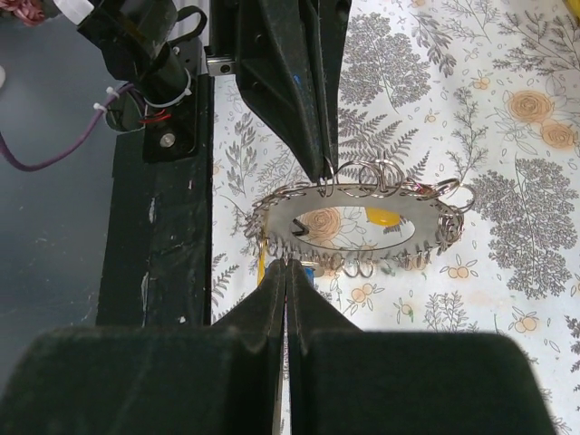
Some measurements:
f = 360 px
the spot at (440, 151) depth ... 352 millimetres
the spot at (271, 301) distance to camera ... 96 millimetres
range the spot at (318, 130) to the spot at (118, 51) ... 274 millimetres
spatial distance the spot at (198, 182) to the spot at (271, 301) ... 331 millimetres
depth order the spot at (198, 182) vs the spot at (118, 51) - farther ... the spot at (198, 182)
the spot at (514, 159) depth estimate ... 333 millimetres
